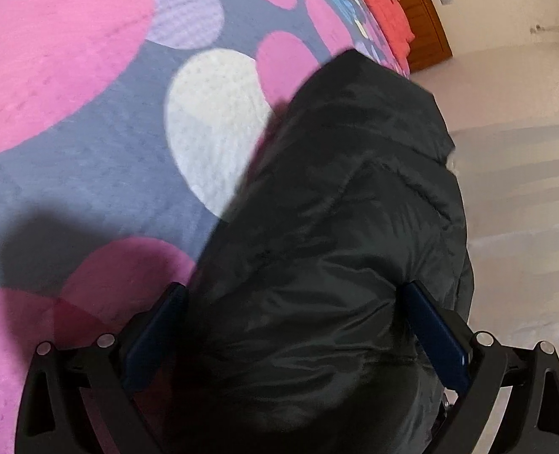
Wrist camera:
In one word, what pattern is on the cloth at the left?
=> Dots
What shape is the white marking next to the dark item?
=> A rounded oval
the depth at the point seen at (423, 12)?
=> Around 97.9 cm.
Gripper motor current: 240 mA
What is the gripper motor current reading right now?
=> The gripper motor current is 240 mA.
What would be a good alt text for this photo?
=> A robot gripper reaches toward a dark, puffy fabric item lying on a colorful patterned cloth.
